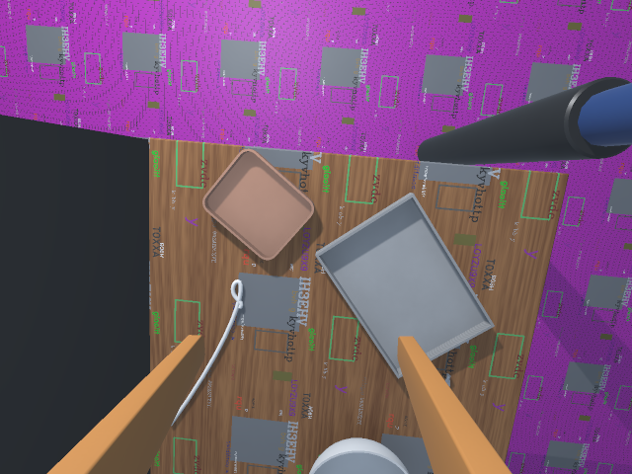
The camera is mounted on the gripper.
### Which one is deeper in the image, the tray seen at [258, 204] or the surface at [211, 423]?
The surface at [211, 423].

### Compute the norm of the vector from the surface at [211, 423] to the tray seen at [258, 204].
33.9 centimetres.

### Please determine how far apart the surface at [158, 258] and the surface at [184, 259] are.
3.6 centimetres.

